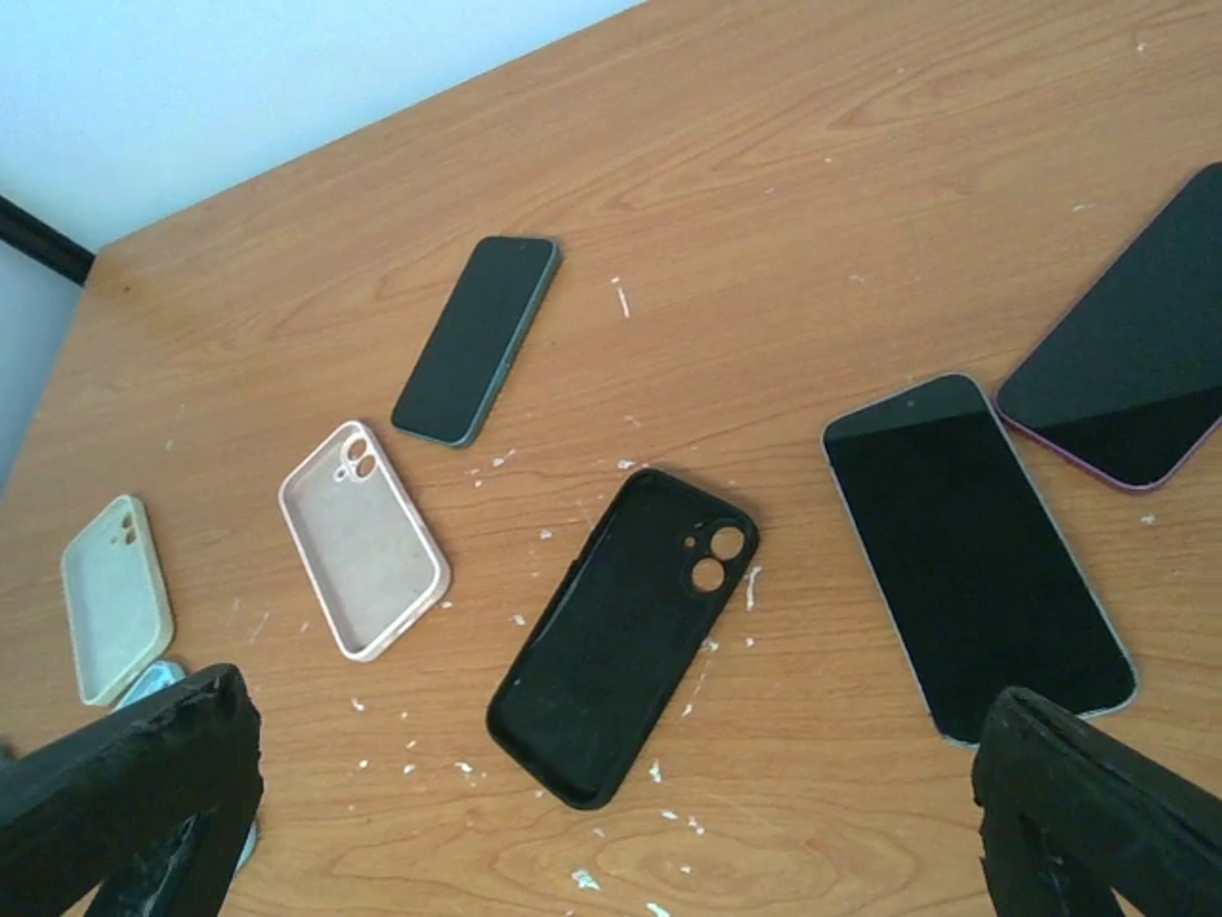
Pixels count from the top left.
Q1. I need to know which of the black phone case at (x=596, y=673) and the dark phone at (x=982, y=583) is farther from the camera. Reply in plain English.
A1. Between the black phone case at (x=596, y=673) and the dark phone at (x=982, y=583), the more distant from the lens is the black phone case.

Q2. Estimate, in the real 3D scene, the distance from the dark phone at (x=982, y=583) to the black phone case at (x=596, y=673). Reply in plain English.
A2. In the real scene, the dark phone at (x=982, y=583) and the black phone case at (x=596, y=673) are separated by 17.0 centimeters, point to point.

